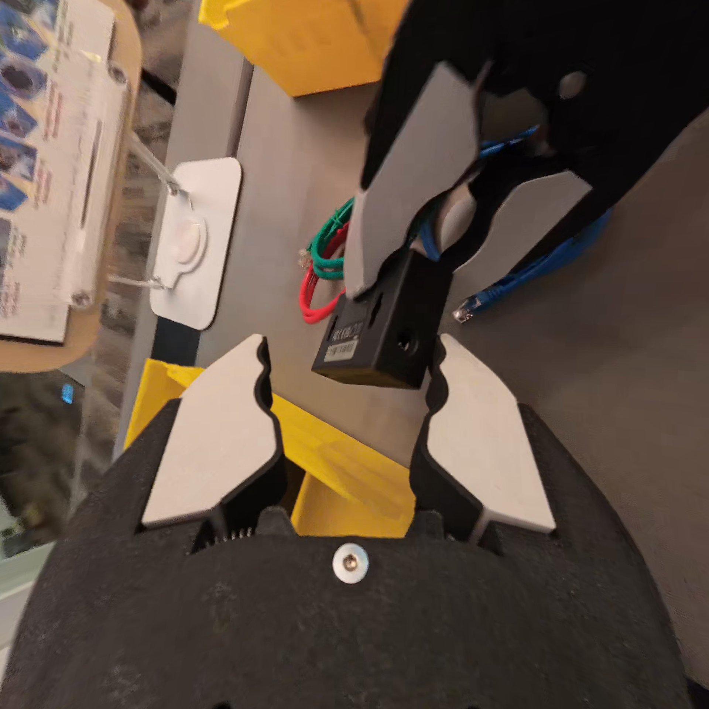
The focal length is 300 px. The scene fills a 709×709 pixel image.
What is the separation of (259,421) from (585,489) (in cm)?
7.9

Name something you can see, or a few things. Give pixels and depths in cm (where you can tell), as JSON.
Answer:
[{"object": "blue cord", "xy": [499, 291]}, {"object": "yellow bin", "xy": [345, 461], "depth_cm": 21.4}, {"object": "grey table", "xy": [575, 383], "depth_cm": 20.0}]

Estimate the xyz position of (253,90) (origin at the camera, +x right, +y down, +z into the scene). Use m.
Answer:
(-0.126, -0.331, 0.373)

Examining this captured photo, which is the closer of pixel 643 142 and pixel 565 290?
pixel 643 142

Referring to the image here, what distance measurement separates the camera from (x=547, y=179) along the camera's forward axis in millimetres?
105

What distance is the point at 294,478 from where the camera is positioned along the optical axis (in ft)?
1.04

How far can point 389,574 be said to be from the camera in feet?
0.16

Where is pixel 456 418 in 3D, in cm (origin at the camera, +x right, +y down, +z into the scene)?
(2.9, 1.8, 8.3)

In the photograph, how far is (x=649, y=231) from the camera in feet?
0.61

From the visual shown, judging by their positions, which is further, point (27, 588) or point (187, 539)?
point (27, 588)

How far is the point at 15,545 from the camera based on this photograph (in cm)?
265.1

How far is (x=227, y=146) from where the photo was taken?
395mm

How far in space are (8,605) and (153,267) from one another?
3.23 metres

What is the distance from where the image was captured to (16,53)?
22.5cm

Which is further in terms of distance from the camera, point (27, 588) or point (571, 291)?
point (27, 588)

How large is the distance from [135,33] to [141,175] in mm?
2312

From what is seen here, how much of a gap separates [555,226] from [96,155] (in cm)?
35.9

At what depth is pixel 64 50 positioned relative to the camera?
23.7cm
